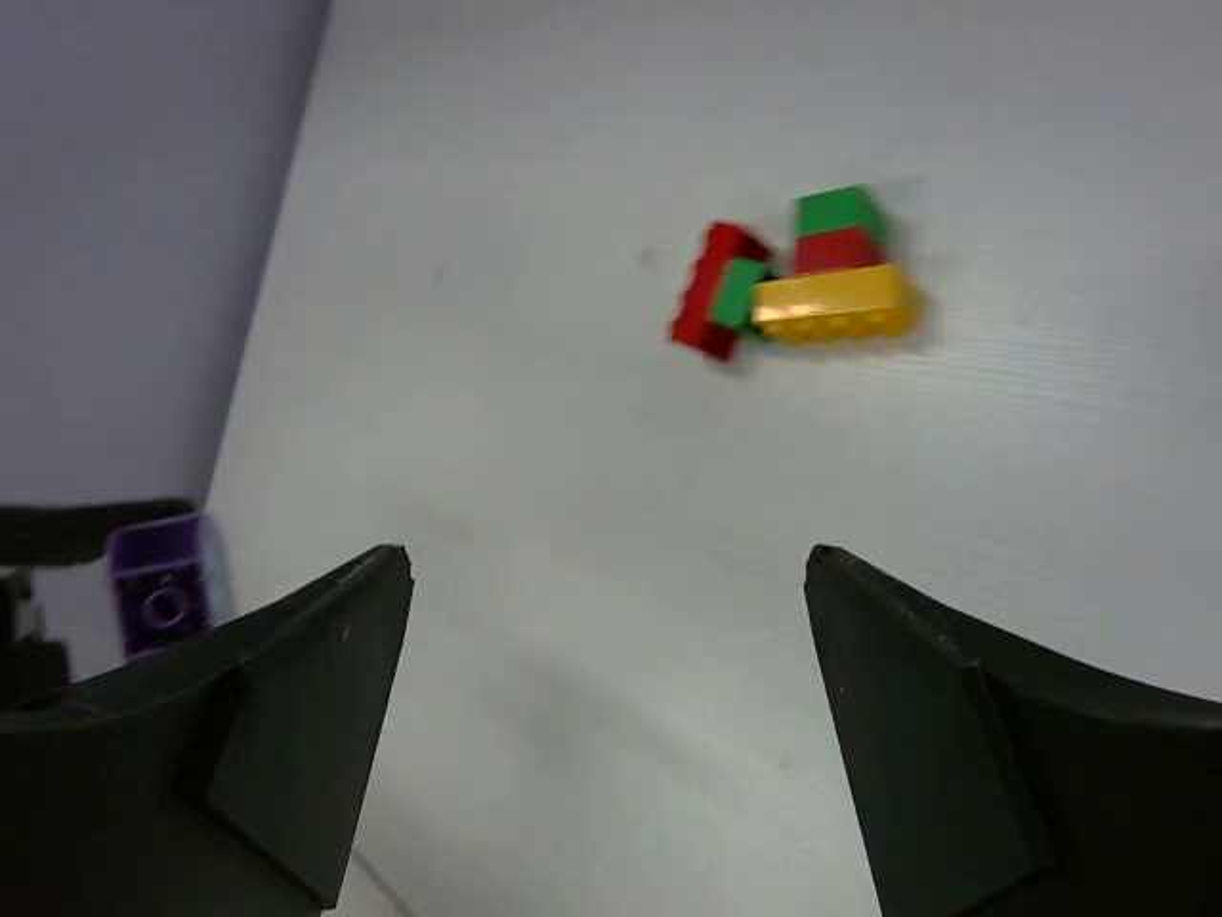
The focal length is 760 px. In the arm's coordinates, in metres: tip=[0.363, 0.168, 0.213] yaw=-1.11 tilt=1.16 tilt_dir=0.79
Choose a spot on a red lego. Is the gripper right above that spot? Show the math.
Red lego: at (842, 249)
Where the gripper would land: (920, 581)
Error right in the image ≈ -0.012 m
Error up in the image ≈ 0.141 m
Image right, in the arm's axes = (cos(yaw), sin(yaw)) = (cos(-1.11), sin(-1.11)) = (0.445, -0.896)
Image up, in the arm's axes = (-sin(yaw), cos(yaw)) = (0.896, 0.445)
Move = error right · image right + error up · image up = -0.012 · (0.445, -0.896) + 0.141 · (0.896, 0.445) = (0.121, 0.073) m
Goal = tip + move = (0.363, 0.168) + (0.121, 0.073) = (0.484, 0.241) m
Length of the move = √(0.121² + 0.073²) = 0.141 m
Lined up (within 0.02 m)? 0.141 ≥ 0.02, so no
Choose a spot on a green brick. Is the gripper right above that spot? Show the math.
Green brick: at (842, 209)
Where the gripper would land: (920, 581)
Error right in the image ≈ -0.010 m
Error up in the image ≈ 0.159 m
Image right, in the arm's axes = (cos(yaw), sin(yaw)) = (cos(-1.11), sin(-1.11)) = (0.445, -0.896)
Image up, in the arm's axes = (-sin(yaw), cos(yaw)) = (0.896, 0.445)
Move = error right · image right + error up · image up = -0.010 · (0.445, -0.896) + 0.159 · (0.896, 0.445) = (0.138, 0.080) m
Goal = tip + move = (0.363, 0.168) + (0.138, 0.080) = (0.501, 0.248) m
Length of the move = √(0.138² + 0.080²) = 0.160 m
Lined up (within 0.02 m)? 0.160 ≥ 0.02, so no
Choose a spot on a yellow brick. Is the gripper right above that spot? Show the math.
Yellow brick: at (867, 300)
Where the gripper would land: (920, 581)
Error right in the image ≈ -0.003 m
Error up in the image ≈ 0.114 m
Image right, in the arm's axes = (cos(yaw), sin(yaw)) = (cos(-1.11), sin(-1.11)) = (0.445, -0.896)
Image up, in the arm's axes = (-sin(yaw), cos(yaw)) = (0.896, 0.445)
Move = error right · image right + error up · image up = -0.003 · (0.445, -0.896) + 0.114 · (0.896, 0.445) = (0.101, 0.053) m
Goal = tip + move = (0.363, 0.168) + (0.101, 0.053) = (0.464, 0.221) m
Length of the move = √(0.101² + 0.053²) = 0.114 m
Lined up (within 0.02 m)? 0.114 ≥ 0.02, so no
